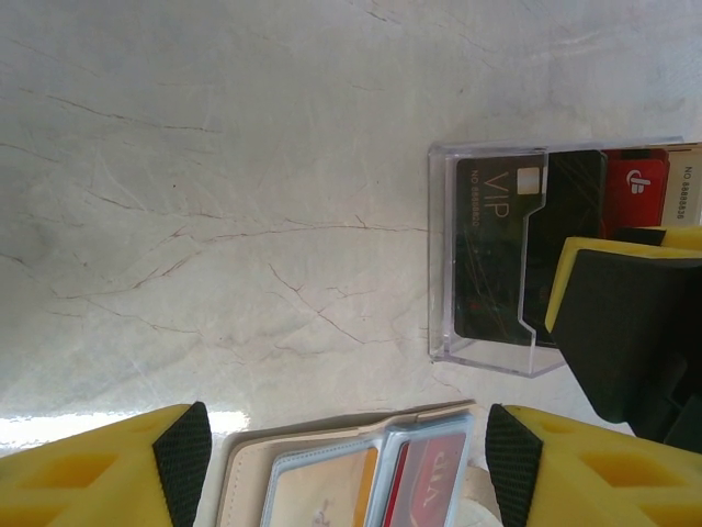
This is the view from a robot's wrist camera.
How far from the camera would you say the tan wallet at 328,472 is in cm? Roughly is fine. 18 centimeters
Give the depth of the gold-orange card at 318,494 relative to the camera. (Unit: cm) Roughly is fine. 18 centimeters
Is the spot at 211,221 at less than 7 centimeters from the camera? no
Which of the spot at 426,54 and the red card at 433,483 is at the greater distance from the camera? the red card at 433,483
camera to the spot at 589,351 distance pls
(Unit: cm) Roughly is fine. 14 centimeters
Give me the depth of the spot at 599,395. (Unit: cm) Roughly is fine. 14 centimeters
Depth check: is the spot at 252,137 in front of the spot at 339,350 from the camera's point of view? yes
